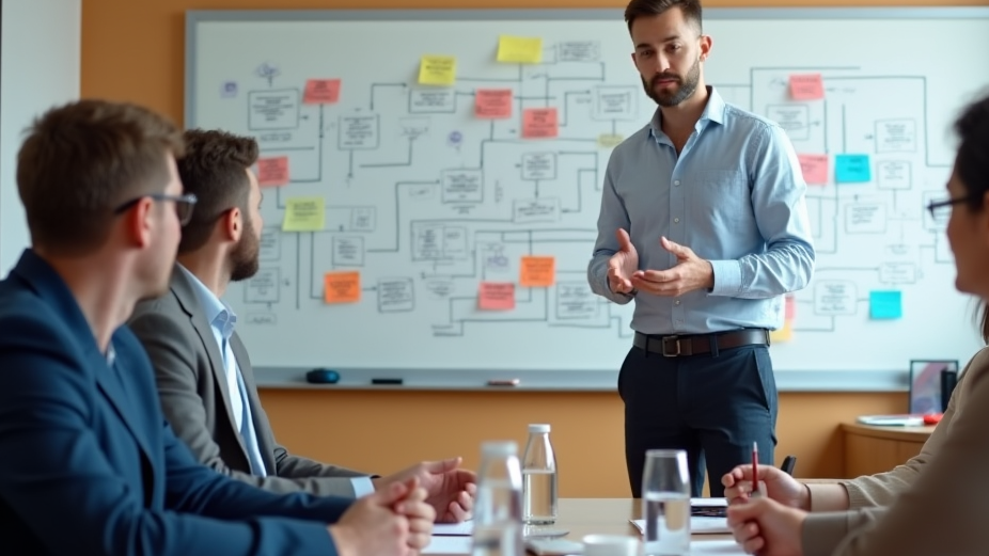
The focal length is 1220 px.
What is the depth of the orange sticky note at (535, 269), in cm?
437.5
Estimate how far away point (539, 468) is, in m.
2.127
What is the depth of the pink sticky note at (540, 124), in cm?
439.5
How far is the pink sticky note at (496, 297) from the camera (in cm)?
438.3
